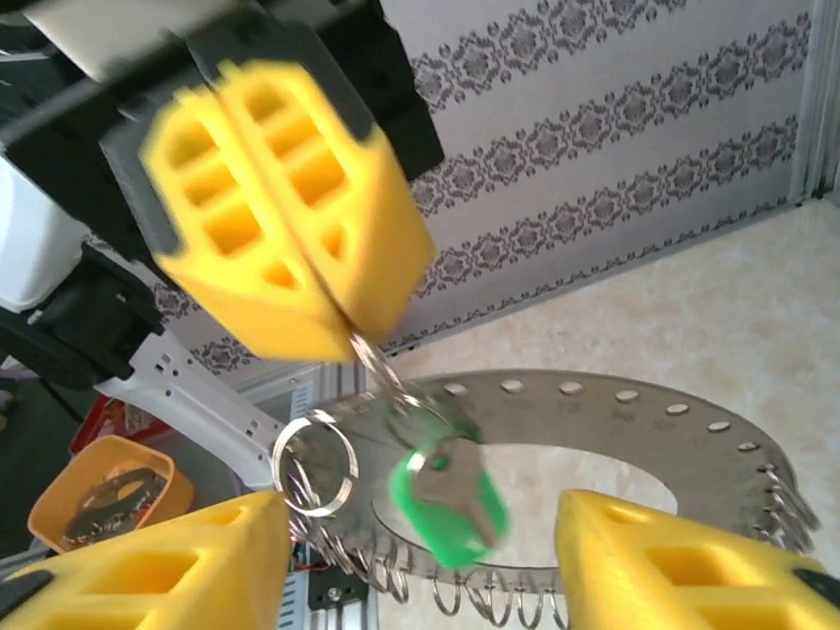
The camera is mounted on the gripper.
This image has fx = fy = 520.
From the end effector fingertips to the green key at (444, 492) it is 14 millimeters.
